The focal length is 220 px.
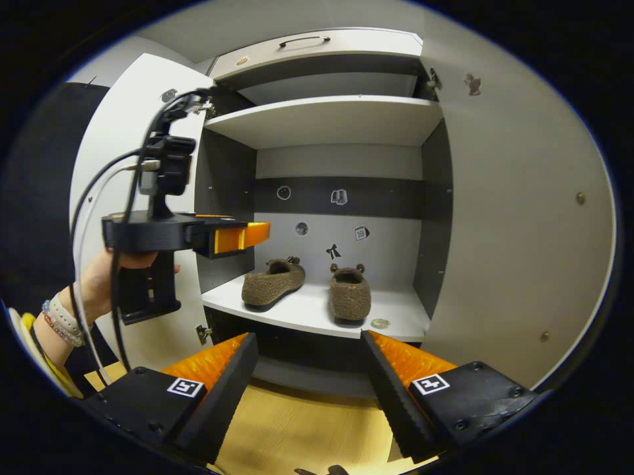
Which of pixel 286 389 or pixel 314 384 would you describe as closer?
pixel 314 384

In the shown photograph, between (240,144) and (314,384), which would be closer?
(314,384)

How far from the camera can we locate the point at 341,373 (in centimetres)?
39.1

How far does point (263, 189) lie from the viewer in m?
0.616

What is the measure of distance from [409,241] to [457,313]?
1.142ft

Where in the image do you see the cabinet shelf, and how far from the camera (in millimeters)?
(304, 315), 373 millimeters

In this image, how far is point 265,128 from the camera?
1.457 feet

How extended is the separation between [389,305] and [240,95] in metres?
0.746

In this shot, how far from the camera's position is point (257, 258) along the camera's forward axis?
64.5 cm

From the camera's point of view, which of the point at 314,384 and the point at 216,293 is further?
the point at 216,293

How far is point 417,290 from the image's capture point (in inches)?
18.80

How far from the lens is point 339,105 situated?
1.075ft

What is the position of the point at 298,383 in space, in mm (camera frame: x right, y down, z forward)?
(-36, 358, 350)

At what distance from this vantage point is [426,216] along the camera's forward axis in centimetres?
46.4

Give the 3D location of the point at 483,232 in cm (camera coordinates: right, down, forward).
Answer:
(17.9, -0.8, 17.3)

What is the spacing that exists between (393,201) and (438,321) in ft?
1.231

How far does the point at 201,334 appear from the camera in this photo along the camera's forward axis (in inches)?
15.12

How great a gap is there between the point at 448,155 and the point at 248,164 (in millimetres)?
528
